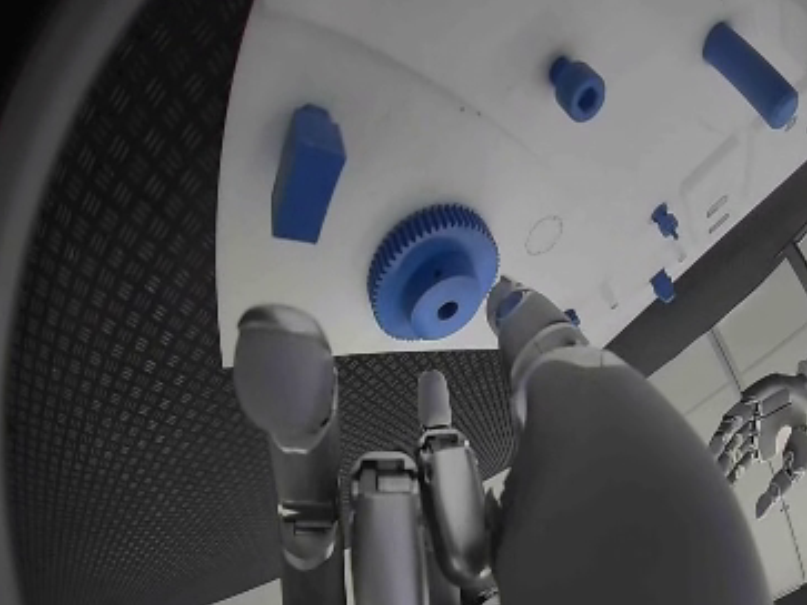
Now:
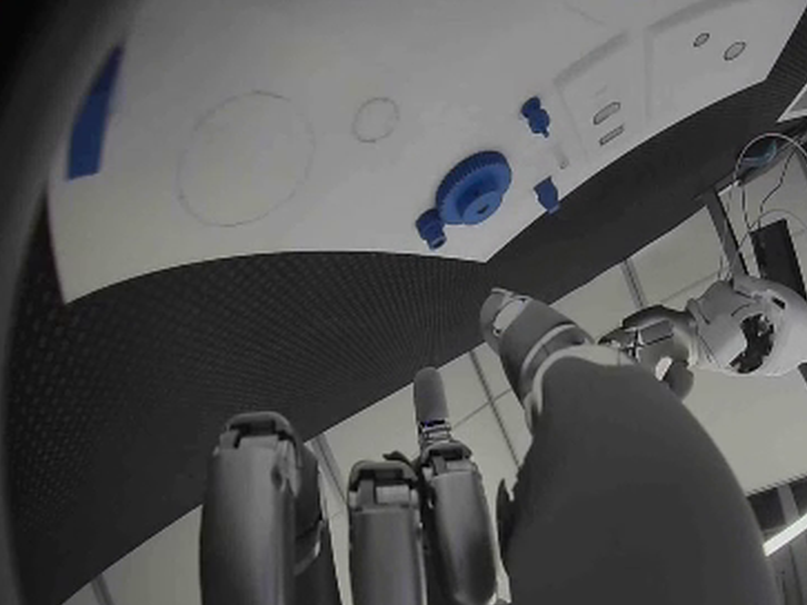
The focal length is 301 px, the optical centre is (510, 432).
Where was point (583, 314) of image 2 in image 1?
[673, 386]
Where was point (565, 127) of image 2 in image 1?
[685, 225]
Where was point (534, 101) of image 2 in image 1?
[662, 207]
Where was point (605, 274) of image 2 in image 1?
[693, 345]
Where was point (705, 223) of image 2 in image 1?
[787, 276]
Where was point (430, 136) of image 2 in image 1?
[581, 247]
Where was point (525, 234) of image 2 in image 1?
[636, 320]
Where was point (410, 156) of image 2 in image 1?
[563, 265]
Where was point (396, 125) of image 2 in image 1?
[558, 239]
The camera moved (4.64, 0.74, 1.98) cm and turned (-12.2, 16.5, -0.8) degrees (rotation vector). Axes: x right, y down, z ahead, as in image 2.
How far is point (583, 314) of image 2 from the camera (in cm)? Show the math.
Same point in image 1: (673, 386)
Lens distortion: too large to triangulate
Depth by eye ≈ 147.8 cm
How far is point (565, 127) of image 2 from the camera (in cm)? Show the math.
Same point in image 1: (685, 225)
Lens distortion: too large to triangulate
Depth by eye ≈ 18.7 cm
